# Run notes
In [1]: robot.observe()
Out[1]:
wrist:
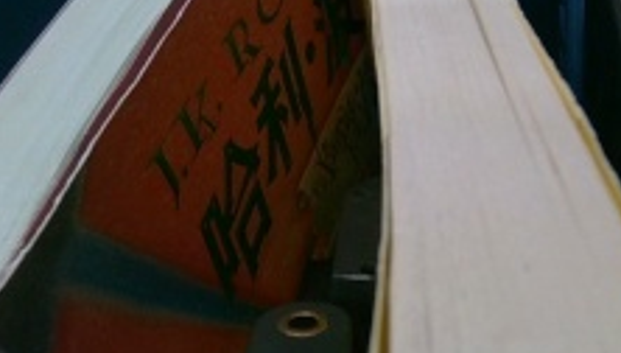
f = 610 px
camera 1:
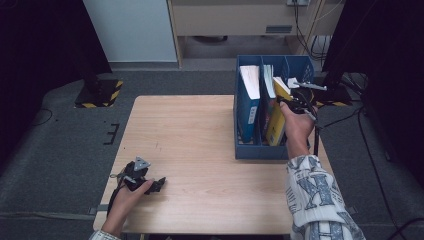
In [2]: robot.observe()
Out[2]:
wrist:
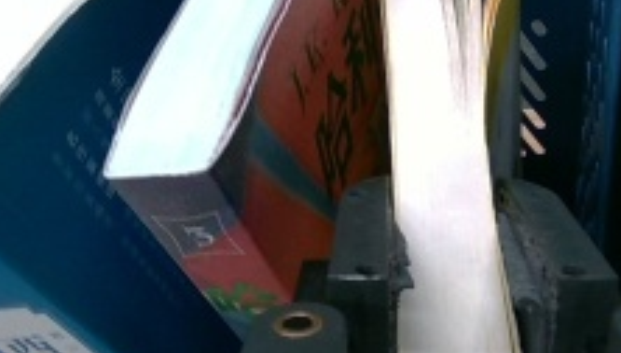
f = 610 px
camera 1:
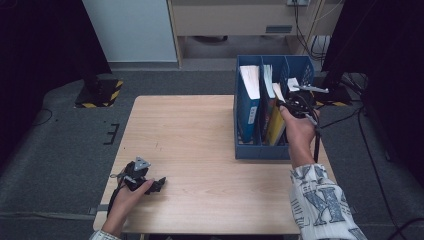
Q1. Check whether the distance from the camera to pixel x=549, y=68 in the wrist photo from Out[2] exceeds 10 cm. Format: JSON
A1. {"value": true}

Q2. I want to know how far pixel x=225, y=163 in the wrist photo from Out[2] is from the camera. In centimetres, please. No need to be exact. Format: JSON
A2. {"value_cm": 8}

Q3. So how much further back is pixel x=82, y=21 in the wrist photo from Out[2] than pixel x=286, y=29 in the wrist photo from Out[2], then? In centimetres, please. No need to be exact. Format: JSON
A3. {"value_cm": 2}

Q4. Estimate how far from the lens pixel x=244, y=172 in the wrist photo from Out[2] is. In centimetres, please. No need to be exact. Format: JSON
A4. {"value_cm": 9}

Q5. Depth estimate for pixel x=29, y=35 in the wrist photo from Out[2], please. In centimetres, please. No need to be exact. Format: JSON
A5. {"value_cm": 12}

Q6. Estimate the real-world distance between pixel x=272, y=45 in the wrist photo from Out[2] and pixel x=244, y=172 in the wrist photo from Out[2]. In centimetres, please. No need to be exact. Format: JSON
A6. {"value_cm": 2}

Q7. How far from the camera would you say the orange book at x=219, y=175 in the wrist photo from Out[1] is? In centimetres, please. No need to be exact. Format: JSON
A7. {"value_cm": 10}

